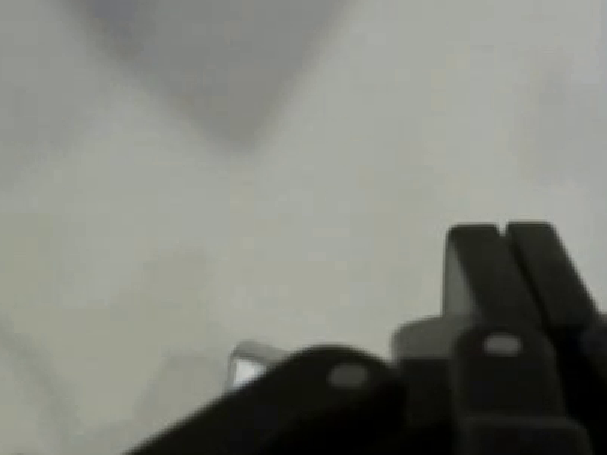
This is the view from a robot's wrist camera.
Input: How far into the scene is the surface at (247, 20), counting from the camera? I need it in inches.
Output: Around 12.0 inches.
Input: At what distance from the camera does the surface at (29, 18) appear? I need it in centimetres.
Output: Around 27.1 centimetres.
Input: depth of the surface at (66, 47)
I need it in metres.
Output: Around 0.276 metres.
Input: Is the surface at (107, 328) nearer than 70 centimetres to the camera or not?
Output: Yes.
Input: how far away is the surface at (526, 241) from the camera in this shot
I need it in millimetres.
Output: Around 161 millimetres.
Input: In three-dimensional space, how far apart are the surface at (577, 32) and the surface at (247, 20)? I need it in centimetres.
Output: Around 13.6 centimetres.
